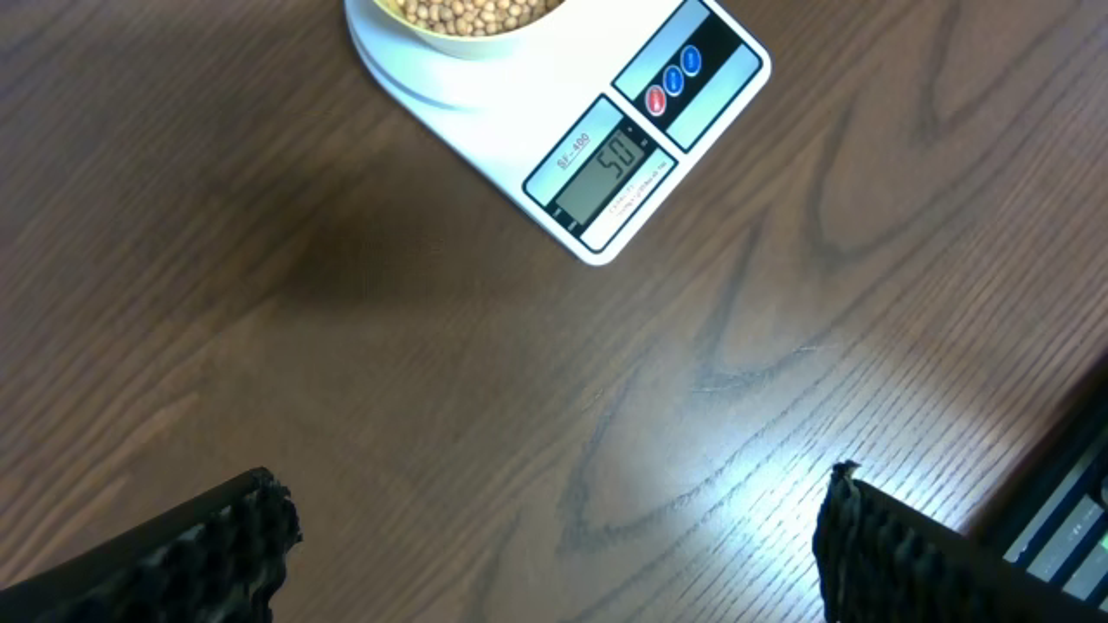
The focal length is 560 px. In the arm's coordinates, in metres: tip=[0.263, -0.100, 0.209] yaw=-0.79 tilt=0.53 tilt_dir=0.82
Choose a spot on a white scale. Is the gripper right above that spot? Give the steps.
White scale: at (586, 118)
Going straight down, the gripper lands at: (564, 403)
Gap right in the picture ≈ 0.009 m
Gap up in the picture ≈ 0.151 m
Picture right, in the arm's axes = (cos(yaw), sin(yaw)) = (cos(-0.79), sin(-0.79)) = (0.704, -0.710)
Picture up, in the arm's axes = (-sin(yaw), cos(yaw)) = (0.710, 0.704)
Move = gap right · picture right + gap up · picture up = 0.009 · (0.704, -0.710) + 0.151 · (0.710, 0.704) = (0.114, 0.100) m
New position = tip + move = (0.263, -0.100) + (0.114, 0.100) = (0.377, 0.000) m
Length of the move = √(0.114² + 0.100²) = 0.152 m
Lined up (within 0.02 m)? 0.152 ≥ 0.02, so no
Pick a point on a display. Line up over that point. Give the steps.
Display: at (617, 158)
Going straight down, the gripper lands at: (564, 403)
Gap right in the picture ≈ 0.026 m
Gap up in the picture ≈ 0.132 m
Picture right, in the arm's axes = (cos(yaw), sin(yaw)) = (cos(-0.79), sin(-0.79)) = (0.704, -0.710)
Picture up, in the arm's axes = (-sin(yaw), cos(yaw)) = (0.710, 0.704)
Move = gap right · picture right + gap up · picture up = 0.026 · (0.704, -0.710) + 0.132 · (0.710, 0.704) = (0.112, 0.074) m
New position = tip + move = (0.263, -0.100) + (0.112, 0.074) = (0.375, -0.026) m
Length of the move = √(0.112² + 0.074²) = 0.134 m
Already lined up (within 0.02 m)? 0.134 ≥ 0.02, so no
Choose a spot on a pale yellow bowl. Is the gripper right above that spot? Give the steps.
Pale yellow bowl: at (475, 49)
Going straight down, the gripper lands at: (564, 403)
Gap right in the picture ≈ -0.042 m
Gap up in the picture ≈ 0.166 m
Picture right, in the arm's axes = (cos(yaw), sin(yaw)) = (cos(-0.79), sin(-0.79)) = (0.704, -0.710)
Picture up, in the arm's axes = (-sin(yaw), cos(yaw)) = (0.710, 0.704)
Move = gap right · picture right + gap up · picture up = -0.042 · (0.704, -0.710) + 0.166 · (0.710, 0.704) = (0.088, 0.147) m
New position = tip + move = (0.263, -0.100) + (0.088, 0.147) = (0.351, 0.047) m
Length of the move = √(0.088² + 0.147²) = 0.171 m
Lined up (within 0.02 m)? 0.171 ≥ 0.02, so no
